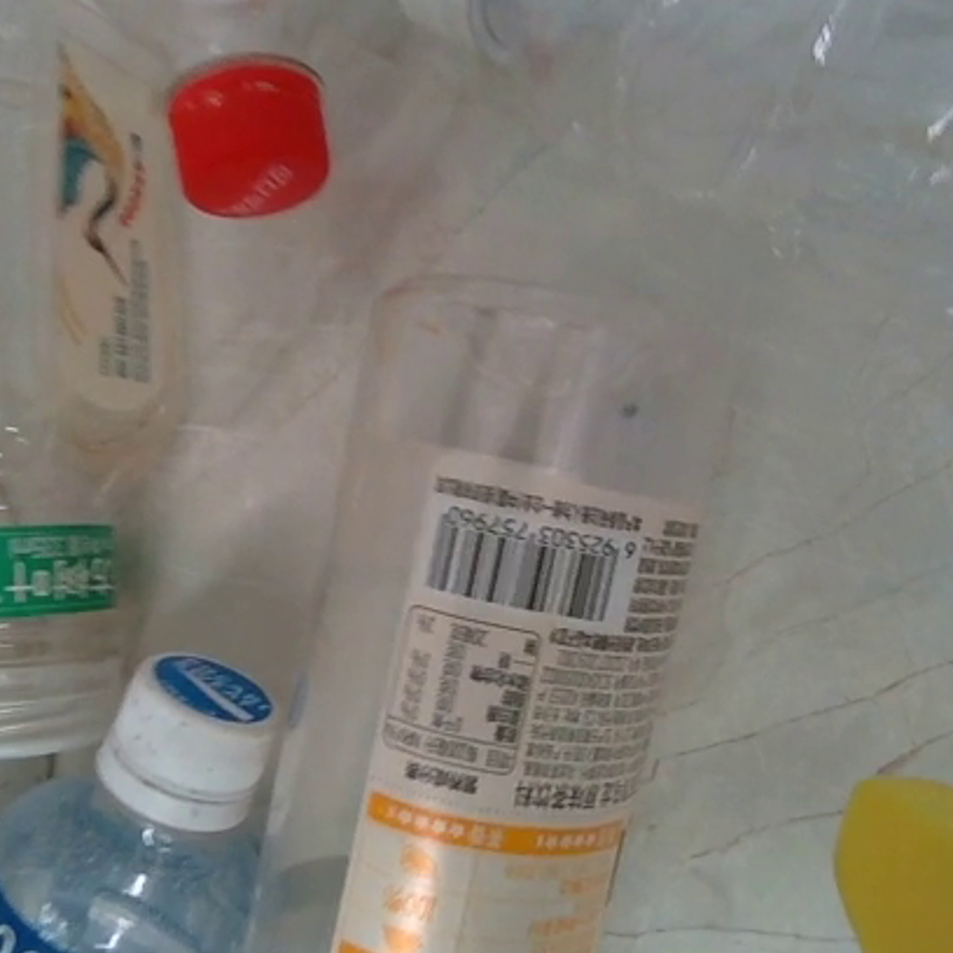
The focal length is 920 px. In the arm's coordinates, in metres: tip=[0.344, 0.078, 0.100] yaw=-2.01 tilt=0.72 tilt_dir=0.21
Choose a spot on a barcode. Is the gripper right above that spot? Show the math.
Barcode: at (536, 571)
Spot straight below the gripper: (496, 768)
Gap right in the image: about 0.006 m
Gap up in the image: about 0.026 m
Image right, in the arm's axes = (cos(yaw), sin(yaw)) = (cos(-2.01), sin(-2.01)) = (-0.425, -0.905)
Image up, in the arm's axes = (-sin(yaw), cos(yaw)) = (0.905, -0.425)
Move = gap right * image right + gap up * image up = 0.006 * (-0.425, -0.905) + 0.026 * (0.905, -0.425) = (0.021, -0.016) m
New position = tip + move = (0.344, 0.078) + (0.021, -0.016) = (0.365, 0.062) m
Length of the move = sqrt(0.021^2 + (-0.016)^2) = 0.026 m
Lined up (within 0.02 m)? 0.026 >= 0.02, so no
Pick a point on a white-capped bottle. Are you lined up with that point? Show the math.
White-capped bottle: at (73, 949)
Spot straight below the gripper: (496, 768)
Gap right in the image: about -0.076 m
Gap up in the image: about -0.037 m
Image right, in the arm's axes = (cos(yaw), sin(yaw)) = (cos(-2.01), sin(-2.01)) = (-0.425, -0.905)
Image up, in the arm's axes = (-sin(yaw), cos(yaw)) = (0.905, -0.425)
Move = gap right * image right + gap up * image up = -0.076 * (-0.425, -0.905) + (-0.037) * (0.905, -0.425) = (-0.001, 0.085) m
New position = tip + move = (0.344, 0.078) + (-0.001, 0.085) = (0.343, 0.163) m
Length of the move = sqrt((-0.001)^2 + 0.085^2) = 0.085 m
Lined up (within 0.02 m)? 0.085 >= 0.02, so no
